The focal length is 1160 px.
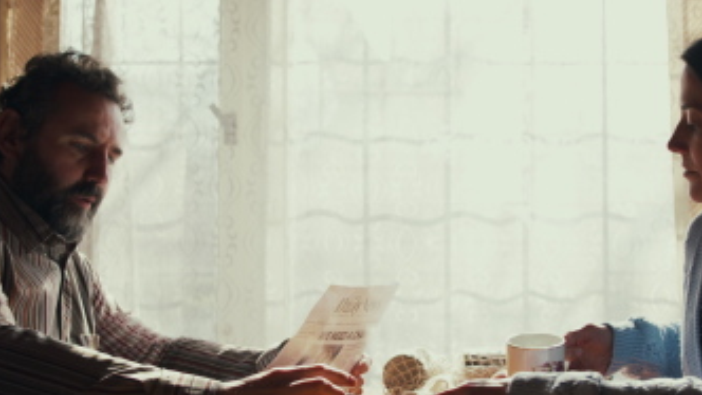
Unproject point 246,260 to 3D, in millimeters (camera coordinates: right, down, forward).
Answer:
(-290, 176, 3206)

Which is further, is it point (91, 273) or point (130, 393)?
point (91, 273)

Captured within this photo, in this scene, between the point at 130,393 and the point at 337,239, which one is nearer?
the point at 130,393

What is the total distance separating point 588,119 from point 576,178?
169 millimetres

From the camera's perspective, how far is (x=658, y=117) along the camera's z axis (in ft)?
10.6

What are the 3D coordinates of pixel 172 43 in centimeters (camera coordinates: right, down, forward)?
(-50, -43, 326)

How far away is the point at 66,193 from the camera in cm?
223

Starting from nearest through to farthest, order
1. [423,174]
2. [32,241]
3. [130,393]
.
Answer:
1. [130,393]
2. [32,241]
3. [423,174]

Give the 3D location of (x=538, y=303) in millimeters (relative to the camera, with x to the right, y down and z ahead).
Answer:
(524, 296, 3224)

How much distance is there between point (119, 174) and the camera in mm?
3234

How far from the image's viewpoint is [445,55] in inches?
128

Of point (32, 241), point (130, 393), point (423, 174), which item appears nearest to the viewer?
point (130, 393)

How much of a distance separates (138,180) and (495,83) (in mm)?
1034

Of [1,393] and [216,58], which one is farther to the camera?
[216,58]

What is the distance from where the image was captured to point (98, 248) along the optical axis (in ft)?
10.6

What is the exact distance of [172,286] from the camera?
3240 millimetres

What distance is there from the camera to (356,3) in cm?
325

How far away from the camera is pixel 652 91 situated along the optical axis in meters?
3.24

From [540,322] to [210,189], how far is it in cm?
100

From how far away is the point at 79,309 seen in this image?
2337mm

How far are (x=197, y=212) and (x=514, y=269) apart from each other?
901 mm

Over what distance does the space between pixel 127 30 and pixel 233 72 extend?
0.32 meters

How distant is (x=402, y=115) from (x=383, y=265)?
1.39 feet
